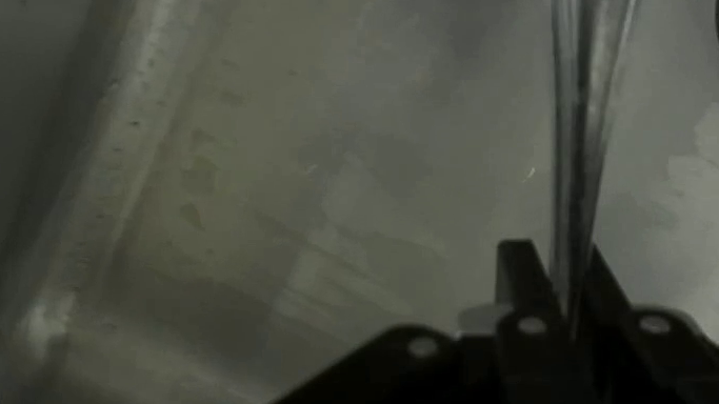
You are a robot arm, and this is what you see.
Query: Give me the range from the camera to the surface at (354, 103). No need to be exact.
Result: About 36 cm.
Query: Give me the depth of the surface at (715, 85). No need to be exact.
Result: Around 35 cm.
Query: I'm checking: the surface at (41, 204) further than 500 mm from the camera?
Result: no
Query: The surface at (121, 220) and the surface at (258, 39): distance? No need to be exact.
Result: It's about 12 cm.
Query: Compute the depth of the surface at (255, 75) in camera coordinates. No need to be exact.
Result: Maybe 36 cm.
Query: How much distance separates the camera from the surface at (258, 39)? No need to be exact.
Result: Close to 36 cm.
